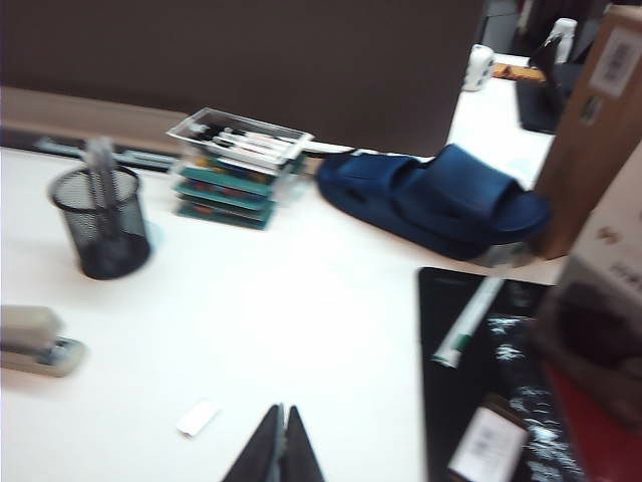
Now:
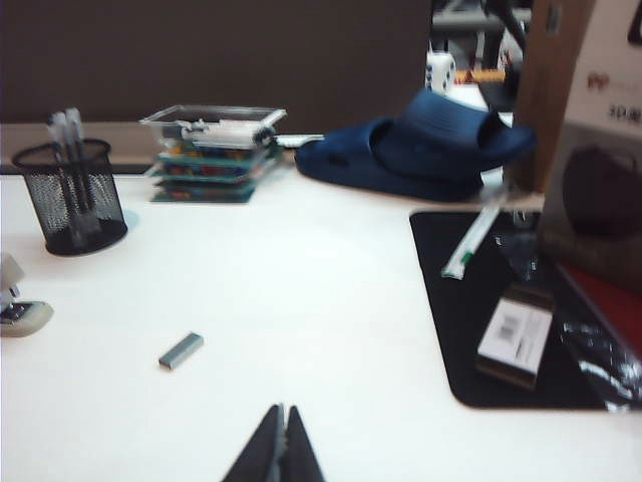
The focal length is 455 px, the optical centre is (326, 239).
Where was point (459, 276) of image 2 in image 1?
[451, 362]
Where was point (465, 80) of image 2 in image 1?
[503, 76]
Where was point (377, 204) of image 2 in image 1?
[388, 250]
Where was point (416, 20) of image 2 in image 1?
[459, 53]
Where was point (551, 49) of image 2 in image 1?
[584, 134]
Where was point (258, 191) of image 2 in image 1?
[277, 213]
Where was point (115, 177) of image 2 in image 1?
[141, 170]
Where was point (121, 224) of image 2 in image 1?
[146, 244]
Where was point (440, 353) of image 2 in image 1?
[419, 453]
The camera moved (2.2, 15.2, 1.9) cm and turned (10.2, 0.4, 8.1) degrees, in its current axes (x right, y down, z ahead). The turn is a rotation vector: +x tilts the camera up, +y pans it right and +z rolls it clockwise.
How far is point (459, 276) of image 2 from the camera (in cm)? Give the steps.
Match in image 1: (451, 362)
Lens distortion: small
Without the rotation = (451, 362) rotated by (-10.2, -0.4, -8.1) degrees = (478, 433)
Shift in y = 433 - 276 = 157 px
Pixels from centre = 433 - 239 = 194 px
Depth = (focal length * move down - pixels from centre * move ahead) / shift = (455 * 15.2 - 194 * 1.9) / 157 = (6916 - 368.6) / 157 = 6547.4 / 157 = 41.7 cm
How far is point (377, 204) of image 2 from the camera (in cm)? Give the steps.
Match in image 1: (388, 250)
Lens distortion: small
Without the rotation = (388, 250) rotated by (-10.2, -0.4, -8.1) degrees = (393, 323)
Shift in y = 323 - 204 = 119 px
Pixels from centre = 323 - 239 = 84 px
Depth = (focal length * move down - pixels from centre * move ahead) / shift = (455 * 15.2 - 84 * 1.9) / 119 = (6916 - 159.6) / 119 = 6756.4 / 119 = 56.8 cm
